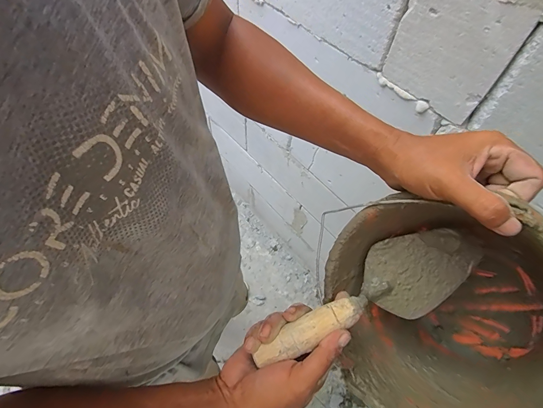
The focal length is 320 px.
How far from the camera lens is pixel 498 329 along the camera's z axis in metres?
0.388

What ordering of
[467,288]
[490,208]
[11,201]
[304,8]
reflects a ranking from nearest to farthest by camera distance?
[11,201], [490,208], [467,288], [304,8]

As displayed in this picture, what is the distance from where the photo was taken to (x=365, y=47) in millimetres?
593

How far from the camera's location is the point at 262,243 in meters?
1.492

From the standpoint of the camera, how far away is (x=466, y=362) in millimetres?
390

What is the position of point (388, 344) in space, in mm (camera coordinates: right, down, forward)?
(147, 176, 396)

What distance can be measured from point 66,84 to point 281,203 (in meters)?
1.112

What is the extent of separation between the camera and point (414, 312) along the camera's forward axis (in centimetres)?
36.6

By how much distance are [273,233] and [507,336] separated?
3.722 feet

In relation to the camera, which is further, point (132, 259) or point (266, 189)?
point (266, 189)

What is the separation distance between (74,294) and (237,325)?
116.0 cm

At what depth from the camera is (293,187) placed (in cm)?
112.1

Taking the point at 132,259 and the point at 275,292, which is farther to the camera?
the point at 275,292

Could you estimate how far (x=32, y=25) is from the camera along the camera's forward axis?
0.147 m

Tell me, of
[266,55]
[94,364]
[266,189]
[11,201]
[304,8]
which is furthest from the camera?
[266,189]

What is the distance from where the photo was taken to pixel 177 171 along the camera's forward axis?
264 mm

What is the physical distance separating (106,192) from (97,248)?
1.71 inches

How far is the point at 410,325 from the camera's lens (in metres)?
0.440

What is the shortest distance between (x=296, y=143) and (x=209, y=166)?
631 mm

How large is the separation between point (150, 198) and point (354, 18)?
1.750 ft

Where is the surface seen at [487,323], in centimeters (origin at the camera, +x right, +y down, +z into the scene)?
(27.2, 15.1, 39.7)

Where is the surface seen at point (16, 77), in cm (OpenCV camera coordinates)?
(-11.8, -5.8, 14.6)

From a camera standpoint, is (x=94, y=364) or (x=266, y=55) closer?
(x=94, y=364)
